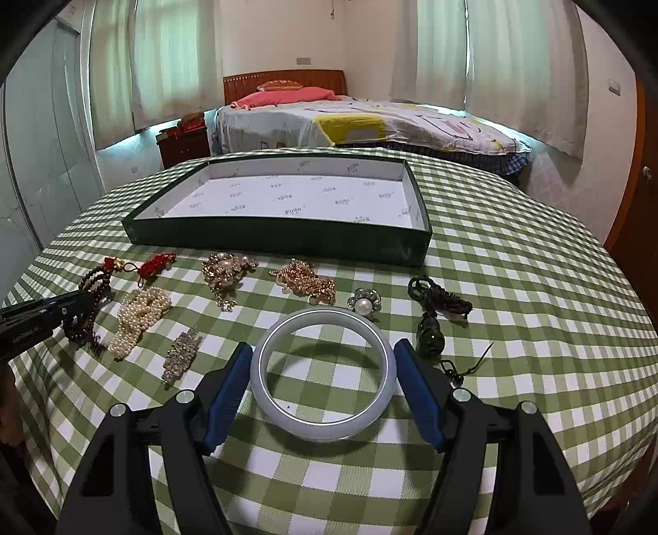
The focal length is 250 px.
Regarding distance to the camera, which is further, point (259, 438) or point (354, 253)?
point (354, 253)

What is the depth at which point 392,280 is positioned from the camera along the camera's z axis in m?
0.187

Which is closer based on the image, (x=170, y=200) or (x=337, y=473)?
(x=337, y=473)

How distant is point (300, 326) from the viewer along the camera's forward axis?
5.24 inches

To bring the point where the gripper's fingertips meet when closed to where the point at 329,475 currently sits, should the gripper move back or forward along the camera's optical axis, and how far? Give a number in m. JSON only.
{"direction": "back", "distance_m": 0.040}

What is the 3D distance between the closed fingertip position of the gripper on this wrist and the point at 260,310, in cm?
6.1

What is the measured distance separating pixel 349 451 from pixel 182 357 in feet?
0.368

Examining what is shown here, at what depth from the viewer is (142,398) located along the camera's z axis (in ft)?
0.371

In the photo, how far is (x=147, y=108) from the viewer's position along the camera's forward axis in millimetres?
1441

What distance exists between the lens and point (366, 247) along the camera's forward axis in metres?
0.192

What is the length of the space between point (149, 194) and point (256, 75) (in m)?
2.395

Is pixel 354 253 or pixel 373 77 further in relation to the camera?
pixel 373 77

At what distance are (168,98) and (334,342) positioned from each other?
2.623 meters

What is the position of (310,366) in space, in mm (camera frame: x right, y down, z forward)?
(-6, 47, 137)

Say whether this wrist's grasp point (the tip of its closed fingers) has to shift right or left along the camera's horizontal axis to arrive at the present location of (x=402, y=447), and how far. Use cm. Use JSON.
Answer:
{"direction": "right", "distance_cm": 3.8}

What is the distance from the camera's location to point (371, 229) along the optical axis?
179mm

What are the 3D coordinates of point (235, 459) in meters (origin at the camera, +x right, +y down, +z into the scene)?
(-0.042, 0.085, 0.094)

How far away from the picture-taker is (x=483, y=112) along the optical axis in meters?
1.120

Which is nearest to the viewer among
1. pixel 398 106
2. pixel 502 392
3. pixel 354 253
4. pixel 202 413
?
pixel 202 413

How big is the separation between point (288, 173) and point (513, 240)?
0.331 metres

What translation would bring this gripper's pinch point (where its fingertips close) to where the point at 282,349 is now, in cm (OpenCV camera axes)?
(-2.4, 0.3, 1.6)

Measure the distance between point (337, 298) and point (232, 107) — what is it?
7.855 feet

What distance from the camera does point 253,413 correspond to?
0.115 metres

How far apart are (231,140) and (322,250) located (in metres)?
1.651

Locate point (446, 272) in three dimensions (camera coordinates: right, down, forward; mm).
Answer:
(104, -9, 192)

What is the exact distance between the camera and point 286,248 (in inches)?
8.20

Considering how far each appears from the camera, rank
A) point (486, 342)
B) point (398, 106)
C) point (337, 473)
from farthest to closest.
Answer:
point (398, 106) > point (486, 342) > point (337, 473)
